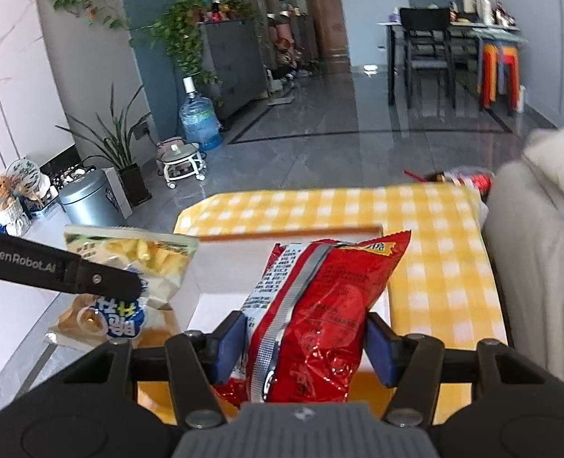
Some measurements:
greater camera distance (the spot at (343, 56), the red snack bag near (315, 310)):
The spot at (343, 56)
the spot at (539, 71) camera depth:
6 feet
nearest pick (the spot at (460, 198), the spot at (67, 123)):
The spot at (460, 198)
depth at the spot at (30, 327):
4 feet
the spot at (39, 119) distance from lens:
5 feet
